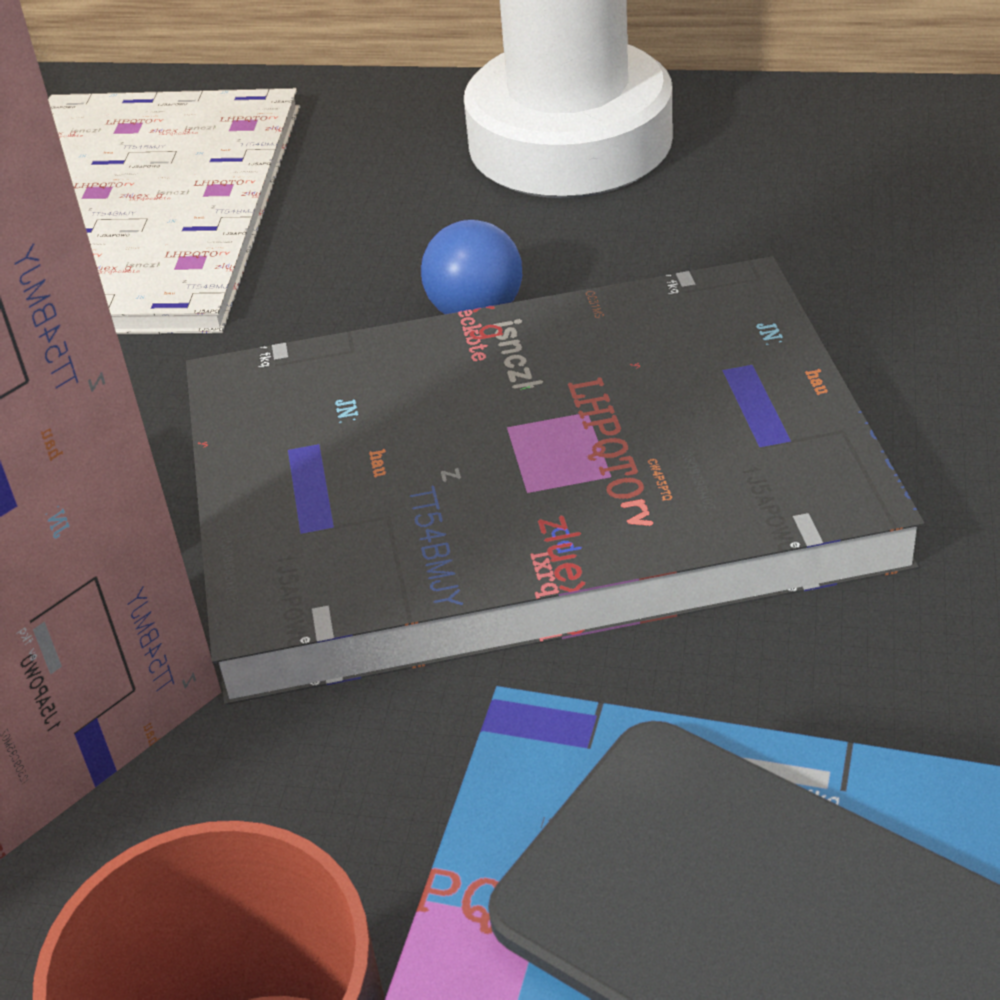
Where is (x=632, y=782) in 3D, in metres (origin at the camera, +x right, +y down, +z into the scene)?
(0.032, 0.069, 0.405)

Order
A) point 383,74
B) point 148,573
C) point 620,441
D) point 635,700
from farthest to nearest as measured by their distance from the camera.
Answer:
1. point 383,74
2. point 620,441
3. point 635,700
4. point 148,573

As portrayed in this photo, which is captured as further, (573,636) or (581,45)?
(581,45)

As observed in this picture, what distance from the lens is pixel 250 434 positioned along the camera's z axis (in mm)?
631

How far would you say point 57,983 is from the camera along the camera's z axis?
0.400 m

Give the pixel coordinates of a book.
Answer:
(529,477)

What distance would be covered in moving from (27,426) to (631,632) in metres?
0.222

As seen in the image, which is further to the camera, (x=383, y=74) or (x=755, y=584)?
(x=383, y=74)

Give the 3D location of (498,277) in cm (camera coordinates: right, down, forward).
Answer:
(-0.1, -9.2, 68.3)

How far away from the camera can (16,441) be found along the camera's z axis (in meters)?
0.452

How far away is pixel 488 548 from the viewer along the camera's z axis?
22.64 inches

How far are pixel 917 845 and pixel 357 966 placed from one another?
13.4 cm

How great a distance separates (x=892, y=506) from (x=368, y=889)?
22.3 cm

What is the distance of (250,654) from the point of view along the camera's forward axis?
547 mm

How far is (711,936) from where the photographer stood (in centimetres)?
37.2

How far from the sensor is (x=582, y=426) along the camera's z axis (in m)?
0.619

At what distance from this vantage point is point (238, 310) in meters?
0.729

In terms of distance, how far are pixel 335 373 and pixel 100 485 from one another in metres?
0.186
